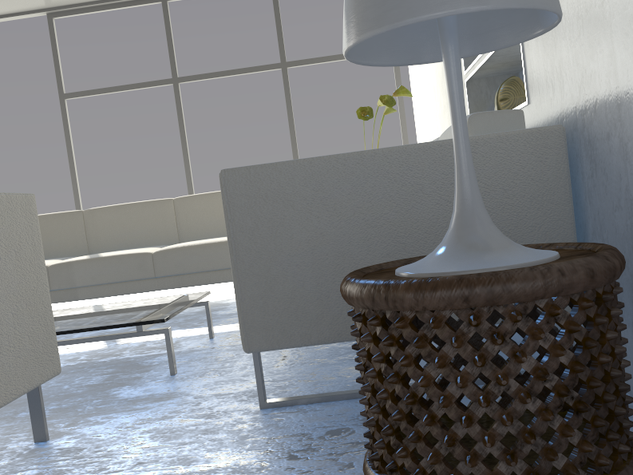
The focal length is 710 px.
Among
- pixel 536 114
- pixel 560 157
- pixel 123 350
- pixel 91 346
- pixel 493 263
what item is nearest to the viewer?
pixel 493 263

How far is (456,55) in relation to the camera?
1.15 metres

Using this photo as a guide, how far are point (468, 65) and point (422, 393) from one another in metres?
2.16

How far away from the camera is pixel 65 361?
280 cm

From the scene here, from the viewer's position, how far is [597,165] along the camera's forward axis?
152cm

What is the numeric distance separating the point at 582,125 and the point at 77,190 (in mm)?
5446

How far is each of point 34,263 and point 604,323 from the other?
123cm

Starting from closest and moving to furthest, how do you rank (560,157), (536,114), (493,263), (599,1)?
1. (493,263)
2. (599,1)
3. (560,157)
4. (536,114)

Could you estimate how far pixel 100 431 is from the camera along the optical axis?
1.71 metres

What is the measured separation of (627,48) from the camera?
1.29 m

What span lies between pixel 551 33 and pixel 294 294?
34.7 inches

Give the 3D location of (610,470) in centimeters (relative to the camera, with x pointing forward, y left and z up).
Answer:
(101, -42, -33)

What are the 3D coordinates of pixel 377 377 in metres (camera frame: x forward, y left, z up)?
(1.09, -0.09, -0.22)

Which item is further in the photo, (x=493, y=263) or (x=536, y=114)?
(x=536, y=114)

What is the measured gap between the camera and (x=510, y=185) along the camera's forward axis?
1.62 metres

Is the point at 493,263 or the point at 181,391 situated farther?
the point at 181,391

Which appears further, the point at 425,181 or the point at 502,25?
the point at 425,181

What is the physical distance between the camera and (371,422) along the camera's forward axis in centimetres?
113

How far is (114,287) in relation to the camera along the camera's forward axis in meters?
3.73

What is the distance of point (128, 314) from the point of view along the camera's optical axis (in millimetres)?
2451

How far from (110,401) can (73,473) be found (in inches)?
23.3

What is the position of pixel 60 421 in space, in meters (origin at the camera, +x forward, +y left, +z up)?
(1.87, 0.68, -0.49)

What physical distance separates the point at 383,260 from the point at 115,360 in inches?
56.7
